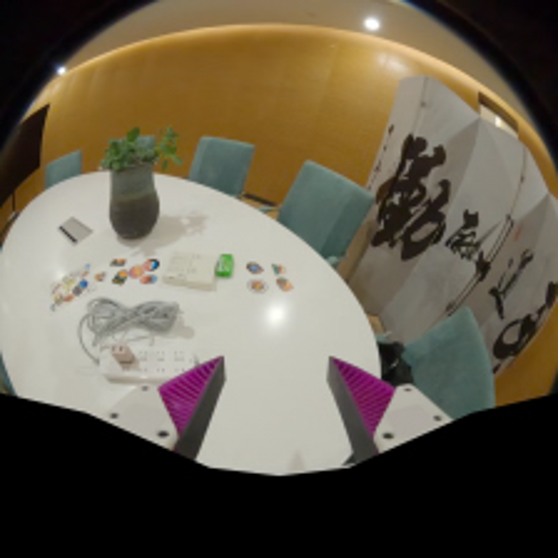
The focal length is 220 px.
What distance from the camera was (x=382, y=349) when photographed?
720 mm

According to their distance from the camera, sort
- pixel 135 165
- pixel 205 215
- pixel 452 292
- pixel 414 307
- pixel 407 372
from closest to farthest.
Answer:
1. pixel 135 165
2. pixel 407 372
3. pixel 205 215
4. pixel 452 292
5. pixel 414 307

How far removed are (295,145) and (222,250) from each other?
202.7cm

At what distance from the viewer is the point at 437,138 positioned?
2.330 feet

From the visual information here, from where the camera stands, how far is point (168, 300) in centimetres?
52.3

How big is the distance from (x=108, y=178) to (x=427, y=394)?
2.066 metres

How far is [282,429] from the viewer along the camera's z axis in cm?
36.4

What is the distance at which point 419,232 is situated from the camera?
1.127m

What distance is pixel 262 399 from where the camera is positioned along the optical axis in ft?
1.330

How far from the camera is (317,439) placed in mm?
357

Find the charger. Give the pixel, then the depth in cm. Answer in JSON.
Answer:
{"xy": [145, 320], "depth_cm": 42.1}

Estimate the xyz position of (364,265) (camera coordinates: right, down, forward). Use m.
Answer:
(0.565, -0.085, 1.364)

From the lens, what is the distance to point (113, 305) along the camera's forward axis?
1.411 feet

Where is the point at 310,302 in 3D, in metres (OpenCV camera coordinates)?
(0.092, 0.073, 0.645)

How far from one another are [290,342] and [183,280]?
32.9 centimetres

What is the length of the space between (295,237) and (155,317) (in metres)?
0.633

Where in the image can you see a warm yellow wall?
(250, 88)

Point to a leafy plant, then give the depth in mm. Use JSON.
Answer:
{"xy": [130, 153], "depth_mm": 458}

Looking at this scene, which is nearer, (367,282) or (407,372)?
(407,372)

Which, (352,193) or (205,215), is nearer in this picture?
(205,215)
